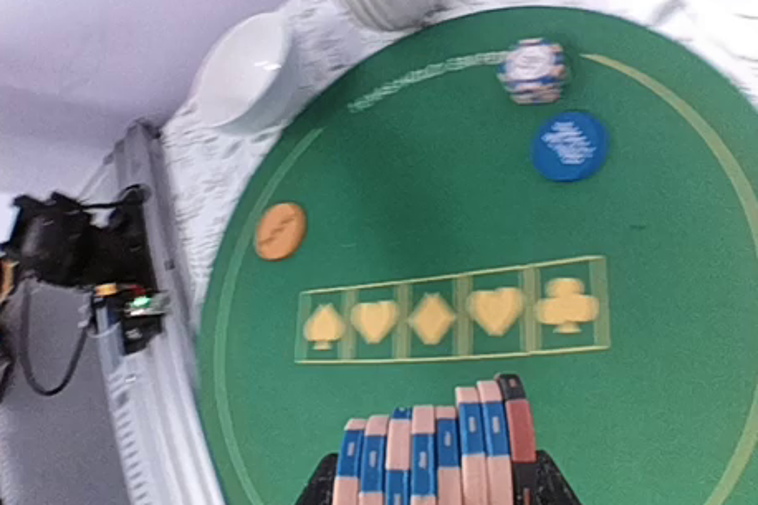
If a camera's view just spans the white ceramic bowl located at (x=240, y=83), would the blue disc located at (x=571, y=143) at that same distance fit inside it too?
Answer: yes
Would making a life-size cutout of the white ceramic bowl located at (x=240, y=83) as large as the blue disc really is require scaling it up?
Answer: no
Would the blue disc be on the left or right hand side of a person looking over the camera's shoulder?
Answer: right
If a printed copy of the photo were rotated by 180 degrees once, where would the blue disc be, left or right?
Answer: left
